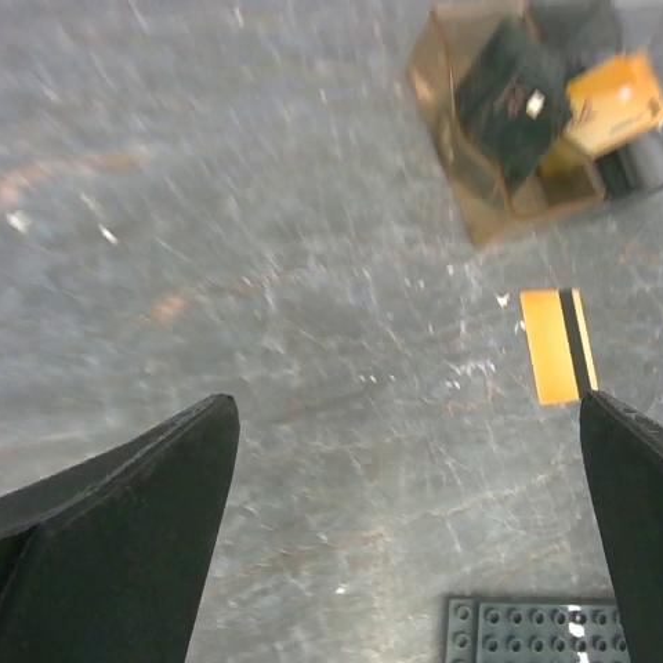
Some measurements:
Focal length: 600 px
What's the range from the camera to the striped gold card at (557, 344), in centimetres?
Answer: 45.1 centimetres.
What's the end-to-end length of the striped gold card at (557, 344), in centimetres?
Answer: 8.6 centimetres.
